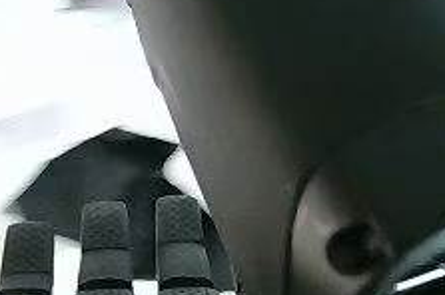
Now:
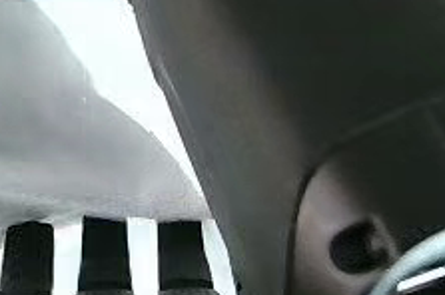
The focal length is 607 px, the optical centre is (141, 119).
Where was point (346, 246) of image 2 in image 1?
on the gripper
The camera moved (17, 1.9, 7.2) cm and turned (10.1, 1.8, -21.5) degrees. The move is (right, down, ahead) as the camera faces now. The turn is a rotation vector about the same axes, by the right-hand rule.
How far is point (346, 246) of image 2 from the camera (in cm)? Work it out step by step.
Match in image 1: it moves with the camera, so can't triangulate
Depth by eye ≈ 4.9 cm
